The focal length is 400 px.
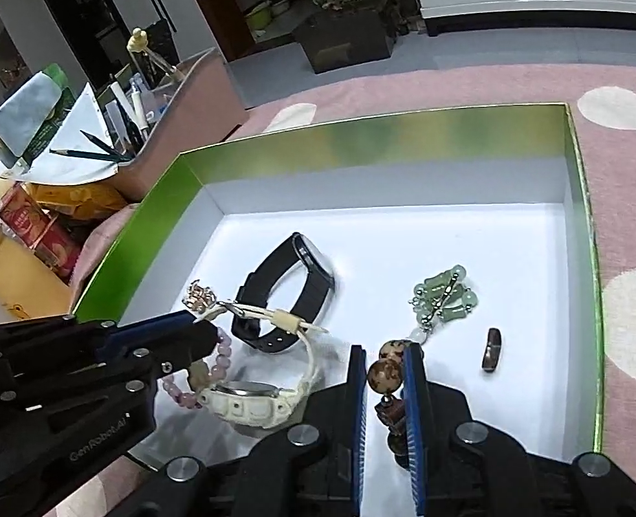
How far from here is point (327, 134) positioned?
0.770 ft

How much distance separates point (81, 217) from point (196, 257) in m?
0.22

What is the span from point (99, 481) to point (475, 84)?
455 mm

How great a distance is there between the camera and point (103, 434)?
0.331 ft

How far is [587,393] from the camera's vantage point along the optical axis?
97 millimetres

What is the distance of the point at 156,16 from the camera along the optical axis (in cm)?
228.8

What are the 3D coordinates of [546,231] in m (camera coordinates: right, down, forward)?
(0.130, -0.016, 0.201)

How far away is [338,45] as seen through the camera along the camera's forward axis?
1.53m

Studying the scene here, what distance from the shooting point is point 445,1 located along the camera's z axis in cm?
132.7

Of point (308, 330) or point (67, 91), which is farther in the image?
point (67, 91)

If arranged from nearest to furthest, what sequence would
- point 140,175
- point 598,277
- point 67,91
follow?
point 598,277
point 140,175
point 67,91

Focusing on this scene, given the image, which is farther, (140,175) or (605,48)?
(605,48)

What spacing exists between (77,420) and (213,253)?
223 millimetres

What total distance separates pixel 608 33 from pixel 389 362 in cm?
173.0

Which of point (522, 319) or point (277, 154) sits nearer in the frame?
point (522, 319)

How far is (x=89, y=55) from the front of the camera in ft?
9.93

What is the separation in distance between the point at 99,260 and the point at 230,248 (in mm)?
187

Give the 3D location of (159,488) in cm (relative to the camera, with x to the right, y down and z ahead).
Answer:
(-3.3, 4.4, 6.4)

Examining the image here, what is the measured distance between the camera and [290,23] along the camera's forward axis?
2.60m

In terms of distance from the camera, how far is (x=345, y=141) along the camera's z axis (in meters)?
0.23

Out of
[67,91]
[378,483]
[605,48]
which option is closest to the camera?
[378,483]

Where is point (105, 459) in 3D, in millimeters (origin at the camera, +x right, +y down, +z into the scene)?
(-68, 60, 99)

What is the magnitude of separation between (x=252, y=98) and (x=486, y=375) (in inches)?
72.79
